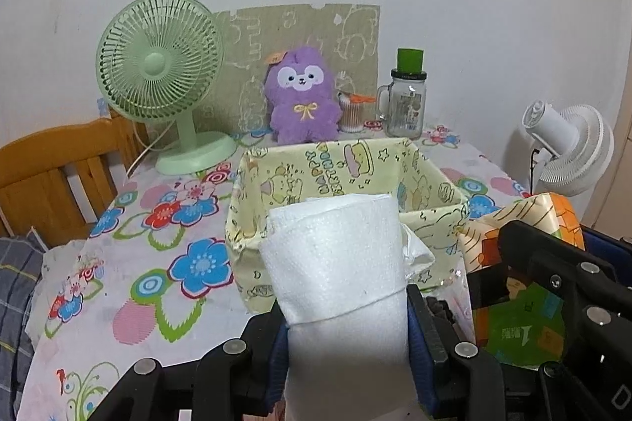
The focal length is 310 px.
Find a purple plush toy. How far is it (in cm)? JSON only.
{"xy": [298, 86], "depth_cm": 54.7}
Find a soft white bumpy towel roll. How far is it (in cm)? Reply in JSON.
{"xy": [340, 259], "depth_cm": 9.4}
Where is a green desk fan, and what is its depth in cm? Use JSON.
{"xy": [160, 52], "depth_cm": 34.3}
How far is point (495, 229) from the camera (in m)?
0.125
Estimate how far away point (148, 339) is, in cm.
22.9
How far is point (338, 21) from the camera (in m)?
0.581
